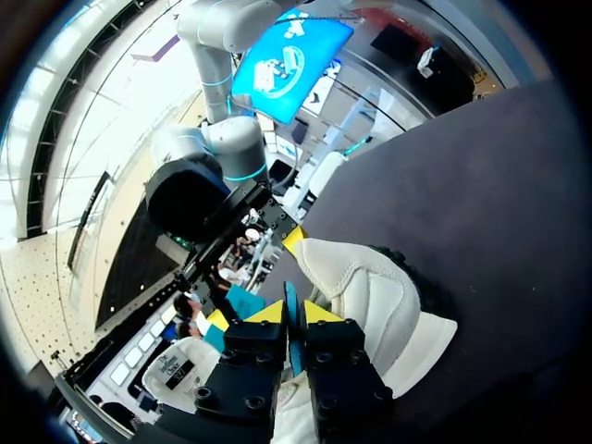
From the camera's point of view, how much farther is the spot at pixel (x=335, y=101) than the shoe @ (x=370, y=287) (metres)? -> ~3.107 meters
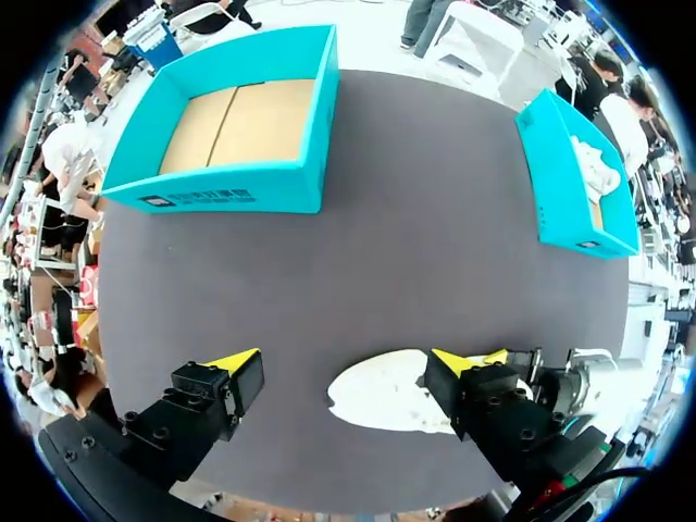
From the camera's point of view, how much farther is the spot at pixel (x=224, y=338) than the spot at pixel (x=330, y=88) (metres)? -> ~0.055 meters
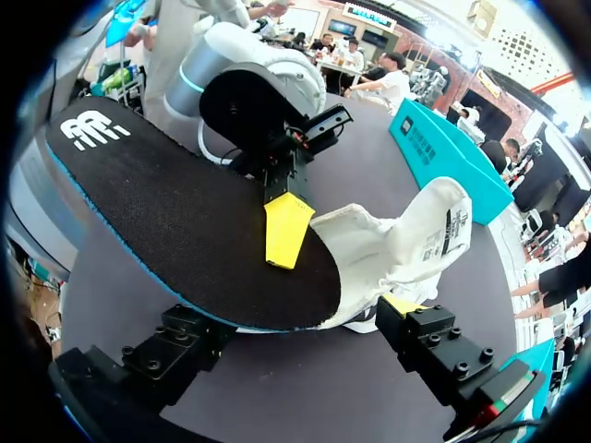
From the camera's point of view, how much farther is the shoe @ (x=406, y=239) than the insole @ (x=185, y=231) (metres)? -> ~0.080 meters
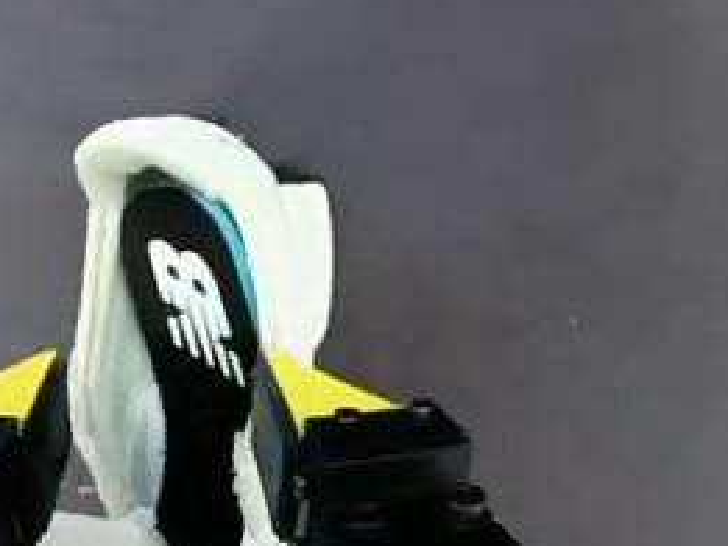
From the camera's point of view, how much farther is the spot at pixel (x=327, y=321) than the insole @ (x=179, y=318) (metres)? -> ~0.066 meters
